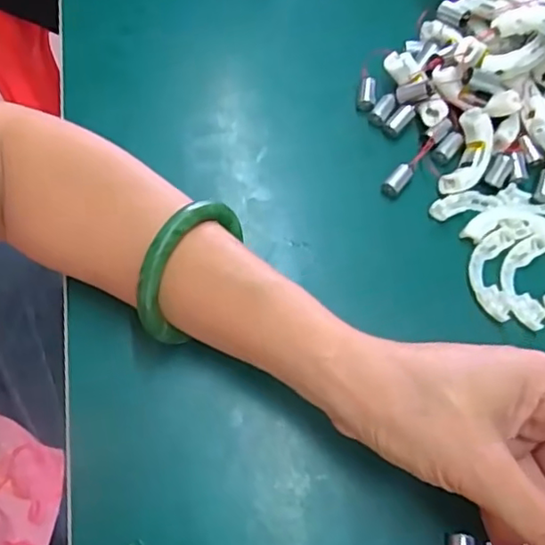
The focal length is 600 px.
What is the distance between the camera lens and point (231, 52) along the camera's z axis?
1.395ft

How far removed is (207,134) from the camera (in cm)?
40.3

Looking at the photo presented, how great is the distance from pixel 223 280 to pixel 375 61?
8.30 inches

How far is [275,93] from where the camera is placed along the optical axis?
41.6 centimetres

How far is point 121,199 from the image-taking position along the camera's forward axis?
30.7 cm

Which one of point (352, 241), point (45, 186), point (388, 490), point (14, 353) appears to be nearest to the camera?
point (45, 186)

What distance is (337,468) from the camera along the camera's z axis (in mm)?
333

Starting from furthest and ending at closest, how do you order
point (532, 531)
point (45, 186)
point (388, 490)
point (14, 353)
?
point (14, 353) > point (388, 490) > point (45, 186) > point (532, 531)

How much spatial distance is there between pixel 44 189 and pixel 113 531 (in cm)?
18.0

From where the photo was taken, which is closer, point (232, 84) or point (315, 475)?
point (315, 475)

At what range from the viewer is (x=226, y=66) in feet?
1.384

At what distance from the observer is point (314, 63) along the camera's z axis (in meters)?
0.423

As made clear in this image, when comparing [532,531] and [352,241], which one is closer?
[532,531]

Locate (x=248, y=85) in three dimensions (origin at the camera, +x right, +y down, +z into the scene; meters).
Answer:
(-0.017, -0.131, 0.417)

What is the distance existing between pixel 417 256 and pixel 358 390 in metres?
0.138

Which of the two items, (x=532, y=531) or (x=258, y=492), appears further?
(x=258, y=492)

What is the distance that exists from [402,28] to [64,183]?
0.272 meters

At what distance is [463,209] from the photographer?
388 millimetres

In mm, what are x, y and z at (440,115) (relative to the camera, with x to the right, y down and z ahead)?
(107, -102, 400)

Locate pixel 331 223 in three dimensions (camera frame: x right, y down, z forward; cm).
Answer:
(3.7, -3.1, 38.8)

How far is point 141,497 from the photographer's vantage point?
31.9 cm

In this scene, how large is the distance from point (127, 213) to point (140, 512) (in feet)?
0.516

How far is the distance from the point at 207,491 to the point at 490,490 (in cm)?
14.2
